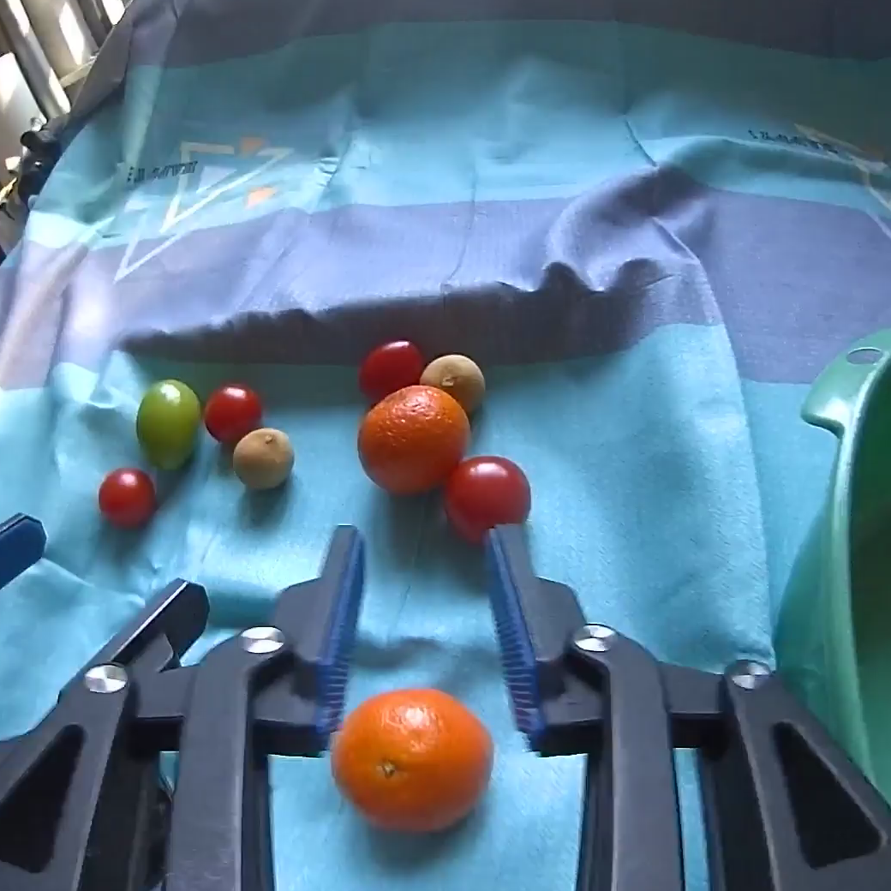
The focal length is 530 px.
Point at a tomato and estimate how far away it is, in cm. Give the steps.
Pixel: (488, 497)
Edge pixels: (446, 514), (525, 474)
Span in pixels = √((525 - 446)² + (514 - 474)²) = 89 px
Actual span ≈ 3.0 cm
Distance = focal length × actual span / span in pixels = 530 × 3.0 / 89 = 17.9 cm
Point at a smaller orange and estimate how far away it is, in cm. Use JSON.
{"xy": [412, 757], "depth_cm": 11.0}
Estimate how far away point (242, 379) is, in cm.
25.1
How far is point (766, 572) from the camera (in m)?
0.12
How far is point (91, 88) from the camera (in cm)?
47.1
